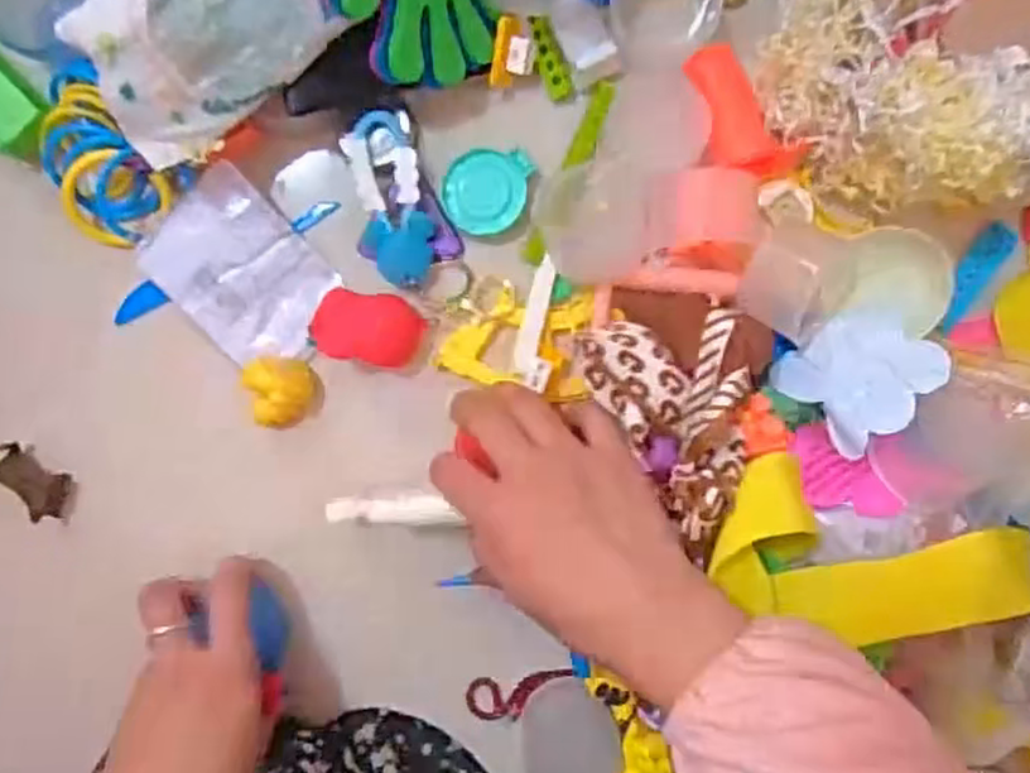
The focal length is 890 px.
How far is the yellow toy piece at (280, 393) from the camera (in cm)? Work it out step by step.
Endpoints: (241, 384), (320, 384)
Actual size ≈ 4.0 cm
Size in pixels = 320 − 241 = 79 px
Distance from the camera = focal length × actual size / size in pixels = 890 × 4.0 / 79 = 45.1 cm
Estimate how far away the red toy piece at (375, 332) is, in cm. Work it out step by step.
Endpoints: (312, 316), (423, 338)
Actual size ≈ 5.6 cm
Size in pixels = √((423 − 312)² + (338 − 316)²) = 113 px
Distance from the camera = focal length × actual size / size in pixels = 890 × 5.6 / 113 = 44.1 cm
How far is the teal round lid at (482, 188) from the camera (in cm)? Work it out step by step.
Endpoints: (439, 193), (529, 193)
Actual size ≈ 4.5 cm
Size in pixels = 529 − 439 = 90 px
Distance from the camera = focal length × actual size / size in pixels = 890 × 4.5 / 90 = 44.5 cm
